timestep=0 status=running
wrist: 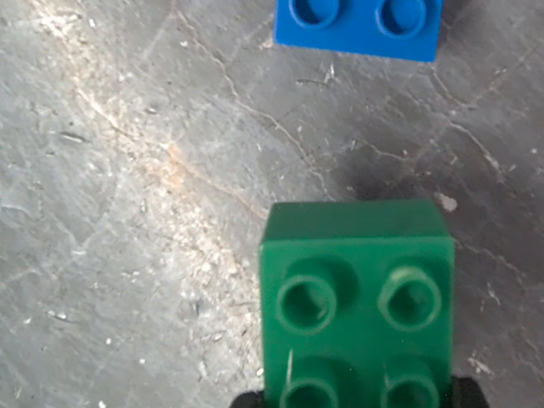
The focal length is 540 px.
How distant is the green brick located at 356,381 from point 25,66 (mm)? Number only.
101

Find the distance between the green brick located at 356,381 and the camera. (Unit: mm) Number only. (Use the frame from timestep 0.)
89

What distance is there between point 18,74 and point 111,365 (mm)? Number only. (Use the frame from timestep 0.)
72

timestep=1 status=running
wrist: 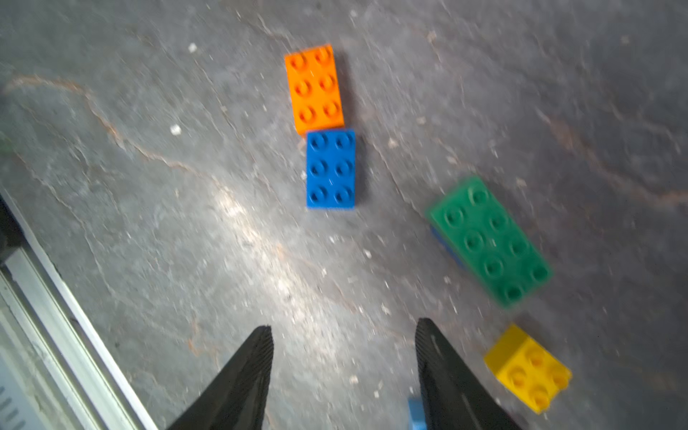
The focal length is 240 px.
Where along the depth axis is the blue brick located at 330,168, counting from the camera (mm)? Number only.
157

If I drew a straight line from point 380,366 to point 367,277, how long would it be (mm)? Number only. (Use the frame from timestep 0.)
14

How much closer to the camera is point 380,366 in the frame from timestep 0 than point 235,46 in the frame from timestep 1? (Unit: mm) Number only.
92

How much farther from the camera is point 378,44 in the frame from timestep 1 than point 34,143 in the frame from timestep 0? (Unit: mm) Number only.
32

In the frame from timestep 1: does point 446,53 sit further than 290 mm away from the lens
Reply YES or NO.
NO.

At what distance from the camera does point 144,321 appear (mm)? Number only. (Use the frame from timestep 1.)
195

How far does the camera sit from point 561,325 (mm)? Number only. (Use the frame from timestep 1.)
164

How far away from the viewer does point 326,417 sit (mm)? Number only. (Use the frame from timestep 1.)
182

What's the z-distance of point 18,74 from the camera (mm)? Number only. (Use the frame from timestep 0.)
134

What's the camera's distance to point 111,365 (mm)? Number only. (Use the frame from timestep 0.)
152

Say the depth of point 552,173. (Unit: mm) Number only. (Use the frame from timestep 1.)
161

